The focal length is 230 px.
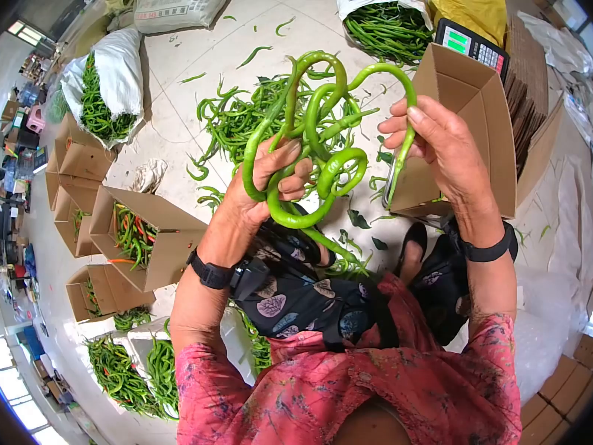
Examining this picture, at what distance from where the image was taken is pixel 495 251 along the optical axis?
0.629 feet

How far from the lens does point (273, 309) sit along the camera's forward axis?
1.300ft

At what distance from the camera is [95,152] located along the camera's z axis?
0.81 meters

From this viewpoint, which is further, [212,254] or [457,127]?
[212,254]

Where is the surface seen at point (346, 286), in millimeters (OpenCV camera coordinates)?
(115, 149, 503)

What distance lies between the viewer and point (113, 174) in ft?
3.09

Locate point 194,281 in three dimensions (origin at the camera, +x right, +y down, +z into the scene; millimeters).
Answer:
(-138, 82, 283)

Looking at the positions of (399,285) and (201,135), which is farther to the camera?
(201,135)

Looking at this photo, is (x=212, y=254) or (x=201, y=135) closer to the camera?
(x=212, y=254)

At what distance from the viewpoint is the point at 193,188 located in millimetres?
844

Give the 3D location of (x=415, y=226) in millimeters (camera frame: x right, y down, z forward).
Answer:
(408, 20, 707)

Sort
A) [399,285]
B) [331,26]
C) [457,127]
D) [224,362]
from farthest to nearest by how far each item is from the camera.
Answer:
[331,26]
[399,285]
[224,362]
[457,127]

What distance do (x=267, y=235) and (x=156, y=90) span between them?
115.6cm

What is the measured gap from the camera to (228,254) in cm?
29.0

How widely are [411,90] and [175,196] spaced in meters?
0.92

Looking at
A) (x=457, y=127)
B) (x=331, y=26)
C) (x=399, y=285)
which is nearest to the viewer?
(x=457, y=127)

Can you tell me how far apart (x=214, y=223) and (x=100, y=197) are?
2.009 ft

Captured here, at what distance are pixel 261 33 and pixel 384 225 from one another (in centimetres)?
102.7

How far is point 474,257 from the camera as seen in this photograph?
218 mm

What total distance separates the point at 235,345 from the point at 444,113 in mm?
816

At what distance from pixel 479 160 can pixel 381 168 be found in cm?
58.8

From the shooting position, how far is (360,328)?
0.37m

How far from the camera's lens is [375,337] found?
34.7 cm
